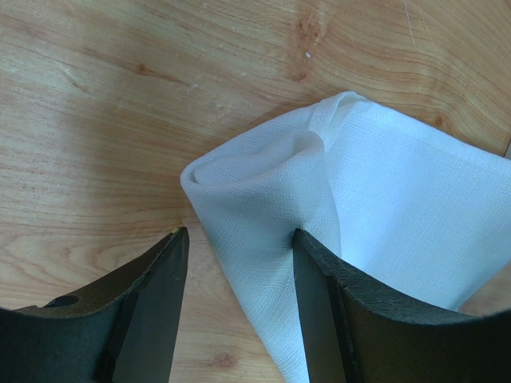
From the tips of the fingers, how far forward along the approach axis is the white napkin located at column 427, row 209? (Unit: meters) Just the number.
0.035

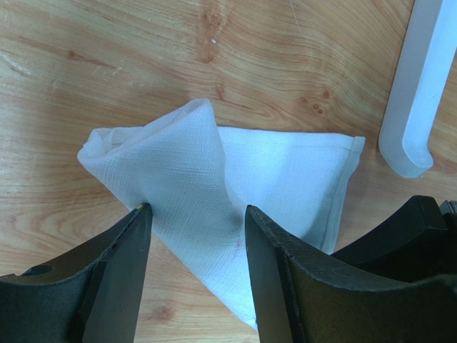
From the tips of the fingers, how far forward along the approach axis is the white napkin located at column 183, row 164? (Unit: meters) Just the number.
0.012

